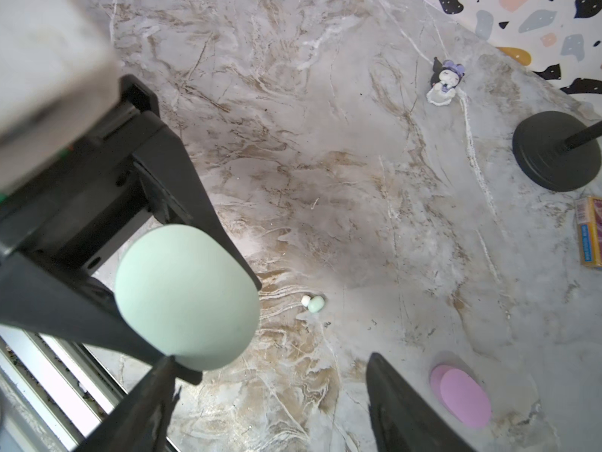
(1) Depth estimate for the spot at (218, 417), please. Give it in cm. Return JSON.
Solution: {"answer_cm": 28}
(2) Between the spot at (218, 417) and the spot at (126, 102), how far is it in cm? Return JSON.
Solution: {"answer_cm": 31}
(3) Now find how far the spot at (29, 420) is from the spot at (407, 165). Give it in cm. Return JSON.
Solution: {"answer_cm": 55}
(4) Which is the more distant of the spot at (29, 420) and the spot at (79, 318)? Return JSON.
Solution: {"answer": "spot at (29, 420)"}
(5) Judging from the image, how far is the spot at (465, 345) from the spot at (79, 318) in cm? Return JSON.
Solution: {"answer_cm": 39}
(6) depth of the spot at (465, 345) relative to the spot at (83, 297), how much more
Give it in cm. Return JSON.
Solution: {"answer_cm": 26}
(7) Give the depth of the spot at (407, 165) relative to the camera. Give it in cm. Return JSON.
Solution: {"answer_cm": 38}
